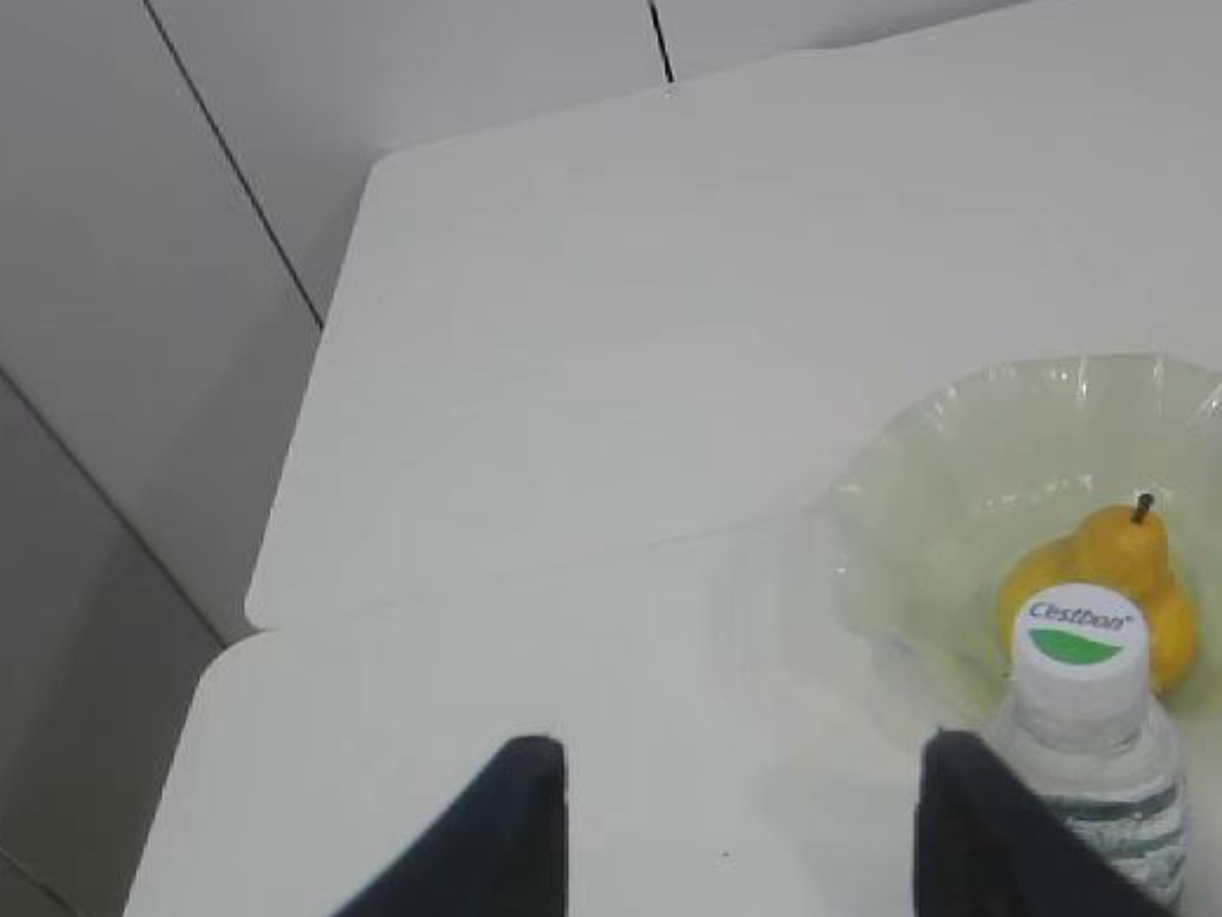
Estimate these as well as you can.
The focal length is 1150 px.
the bottle cap physical width - 31 mm
sensor-to-bottle cap distance - 284 mm
